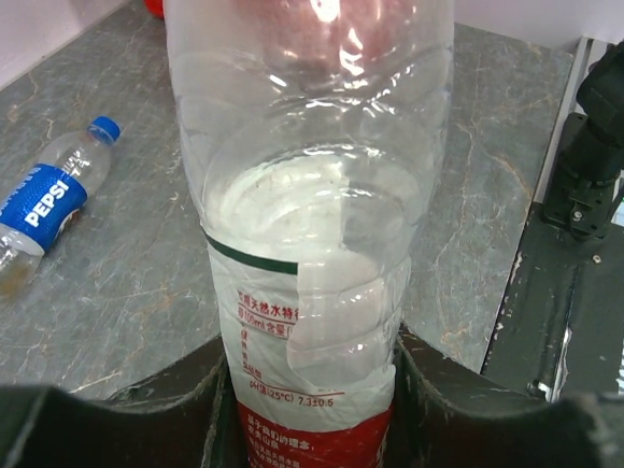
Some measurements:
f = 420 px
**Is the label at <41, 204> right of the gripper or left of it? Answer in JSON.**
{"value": "left"}

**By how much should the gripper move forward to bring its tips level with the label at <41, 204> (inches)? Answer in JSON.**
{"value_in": 8.8}

